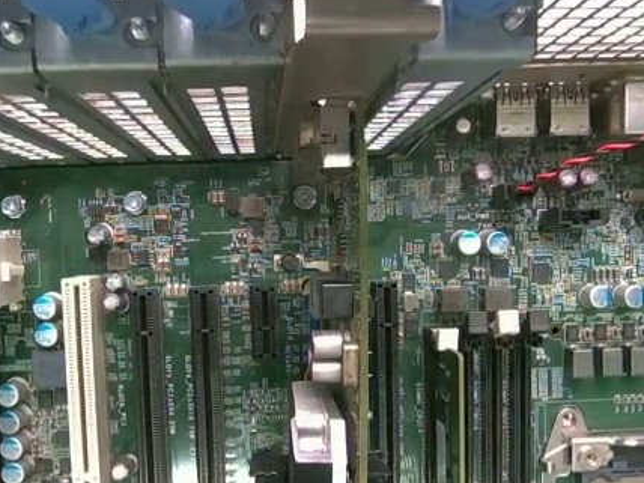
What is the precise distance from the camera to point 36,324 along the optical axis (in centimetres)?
19.7

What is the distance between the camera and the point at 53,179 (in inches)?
7.86

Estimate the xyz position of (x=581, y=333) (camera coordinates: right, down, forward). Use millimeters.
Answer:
(92, 33, 215)

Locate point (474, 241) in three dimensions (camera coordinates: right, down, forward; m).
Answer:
(0.052, 0.000, 0.206)

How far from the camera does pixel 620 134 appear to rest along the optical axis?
7.49 inches

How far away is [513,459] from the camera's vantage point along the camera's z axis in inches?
8.27

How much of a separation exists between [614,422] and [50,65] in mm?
214

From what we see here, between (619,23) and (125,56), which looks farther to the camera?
(619,23)

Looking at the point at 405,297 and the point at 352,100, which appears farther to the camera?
the point at 405,297

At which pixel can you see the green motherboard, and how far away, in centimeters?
(212, 209), 20.4 centimeters

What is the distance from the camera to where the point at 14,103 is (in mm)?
114

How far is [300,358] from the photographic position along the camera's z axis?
0.206m

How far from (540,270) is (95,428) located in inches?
6.37

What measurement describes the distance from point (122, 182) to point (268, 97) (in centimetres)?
10.0

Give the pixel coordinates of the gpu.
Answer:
(321, 428)

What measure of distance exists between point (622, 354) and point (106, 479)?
18.5cm

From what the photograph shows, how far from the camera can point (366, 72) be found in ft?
0.357

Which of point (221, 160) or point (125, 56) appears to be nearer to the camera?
point (125, 56)

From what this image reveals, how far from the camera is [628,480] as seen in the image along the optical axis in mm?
214
